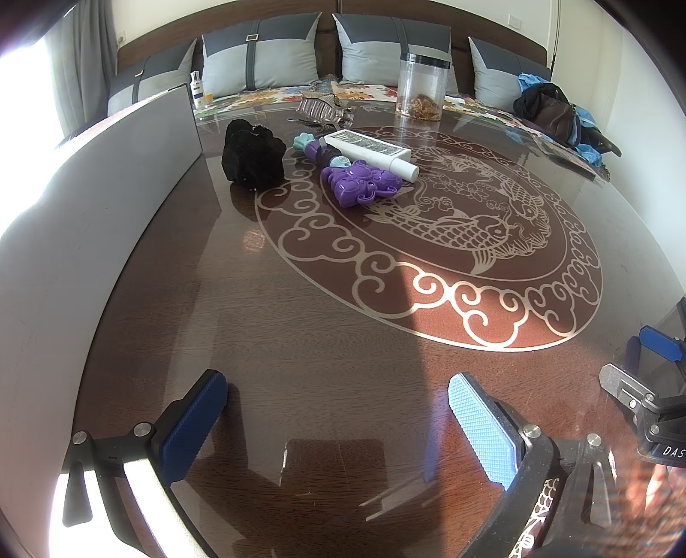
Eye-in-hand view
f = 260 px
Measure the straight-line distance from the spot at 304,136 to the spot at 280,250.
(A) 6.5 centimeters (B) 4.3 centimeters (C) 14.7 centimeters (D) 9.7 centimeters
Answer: C
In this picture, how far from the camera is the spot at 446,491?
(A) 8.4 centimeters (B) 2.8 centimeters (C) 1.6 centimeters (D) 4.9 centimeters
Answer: A
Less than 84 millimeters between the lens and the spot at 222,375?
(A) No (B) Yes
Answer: A
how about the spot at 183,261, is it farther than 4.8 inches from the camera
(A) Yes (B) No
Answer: A
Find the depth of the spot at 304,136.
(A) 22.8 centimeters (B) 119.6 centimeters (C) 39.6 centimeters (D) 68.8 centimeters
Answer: A
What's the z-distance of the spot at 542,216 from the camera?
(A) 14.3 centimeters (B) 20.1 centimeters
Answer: B
